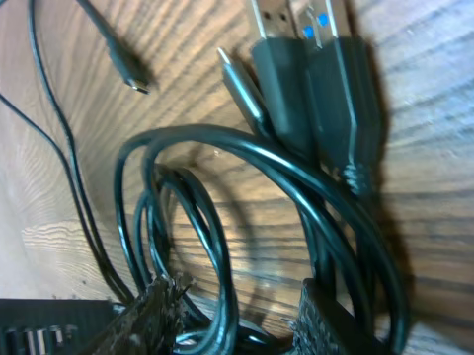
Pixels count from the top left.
how far ahead along the gripper direction is the silver connector at (271, 16) -> Approx. 27 mm.
how far to strafe and how far to raise or lower to aim at the silver connector at (271, 16) -> 8 mm right and 75 mm up in the gripper frame.
